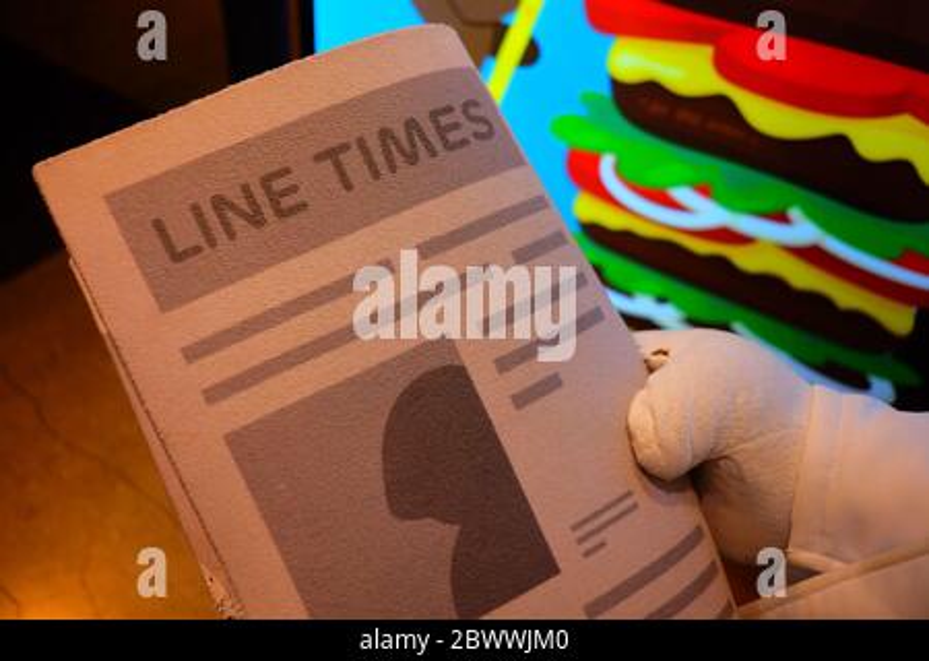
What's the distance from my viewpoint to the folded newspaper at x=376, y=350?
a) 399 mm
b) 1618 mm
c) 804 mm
c) 804 mm
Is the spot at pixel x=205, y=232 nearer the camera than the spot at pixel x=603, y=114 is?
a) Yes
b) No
a) Yes
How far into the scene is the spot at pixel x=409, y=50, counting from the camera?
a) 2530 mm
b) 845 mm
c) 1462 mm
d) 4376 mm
b) 845 mm
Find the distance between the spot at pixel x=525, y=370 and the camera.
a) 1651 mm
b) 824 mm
b) 824 mm
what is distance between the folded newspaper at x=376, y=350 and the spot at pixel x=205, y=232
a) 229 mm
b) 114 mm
b) 114 mm
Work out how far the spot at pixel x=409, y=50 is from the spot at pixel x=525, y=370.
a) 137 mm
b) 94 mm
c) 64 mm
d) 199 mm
d) 199 mm
